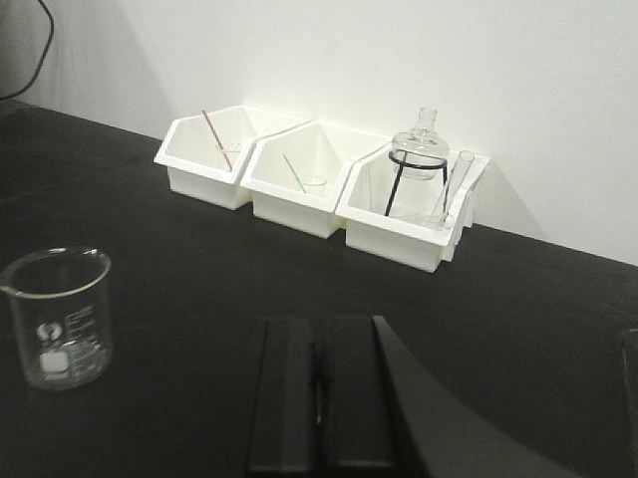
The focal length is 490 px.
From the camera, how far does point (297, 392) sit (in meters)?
0.09

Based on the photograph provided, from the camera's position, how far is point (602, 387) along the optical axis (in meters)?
0.47

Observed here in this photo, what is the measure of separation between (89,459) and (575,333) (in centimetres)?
49.1

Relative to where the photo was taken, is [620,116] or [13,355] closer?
[13,355]

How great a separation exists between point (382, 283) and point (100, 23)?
2.728 feet

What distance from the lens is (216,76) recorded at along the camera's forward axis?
94.1 cm

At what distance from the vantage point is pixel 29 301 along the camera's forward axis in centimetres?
36.3

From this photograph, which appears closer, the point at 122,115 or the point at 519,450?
the point at 519,450

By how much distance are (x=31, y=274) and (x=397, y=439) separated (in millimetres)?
408

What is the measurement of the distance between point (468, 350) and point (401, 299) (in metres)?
0.10

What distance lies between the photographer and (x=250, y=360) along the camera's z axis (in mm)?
99

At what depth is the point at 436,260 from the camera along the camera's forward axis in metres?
0.63

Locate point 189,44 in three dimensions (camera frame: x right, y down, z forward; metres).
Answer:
(-0.245, -0.344, 0.944)

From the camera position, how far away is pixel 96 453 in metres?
0.36

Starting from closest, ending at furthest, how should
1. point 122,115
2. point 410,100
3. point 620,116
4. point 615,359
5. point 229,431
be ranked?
1. point 229,431
2. point 615,359
3. point 620,116
4. point 410,100
5. point 122,115

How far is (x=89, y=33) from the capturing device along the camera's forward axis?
104.4 centimetres

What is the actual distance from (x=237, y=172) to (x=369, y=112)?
10.18 inches

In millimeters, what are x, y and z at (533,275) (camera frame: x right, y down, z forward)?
(288, 69, 663)

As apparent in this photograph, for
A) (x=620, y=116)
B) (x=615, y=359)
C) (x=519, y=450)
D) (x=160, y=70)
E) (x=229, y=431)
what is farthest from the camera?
(x=160, y=70)

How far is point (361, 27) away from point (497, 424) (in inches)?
24.13

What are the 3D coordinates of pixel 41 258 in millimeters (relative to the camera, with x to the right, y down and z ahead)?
(-231, 29, 414)

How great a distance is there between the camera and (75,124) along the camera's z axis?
1.10m

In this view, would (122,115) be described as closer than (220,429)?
No
